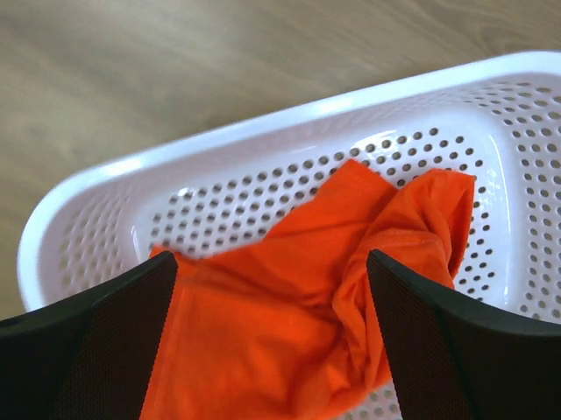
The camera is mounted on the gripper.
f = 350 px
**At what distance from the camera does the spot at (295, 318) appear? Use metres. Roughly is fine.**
0.24 metres.

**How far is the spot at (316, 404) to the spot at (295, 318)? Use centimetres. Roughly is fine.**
6 centimetres.

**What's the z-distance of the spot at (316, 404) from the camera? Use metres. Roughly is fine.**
0.22 metres.

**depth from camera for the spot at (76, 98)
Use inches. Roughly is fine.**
10 inches.

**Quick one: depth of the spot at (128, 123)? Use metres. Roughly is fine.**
0.25 metres.

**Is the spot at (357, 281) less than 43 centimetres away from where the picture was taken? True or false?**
True.

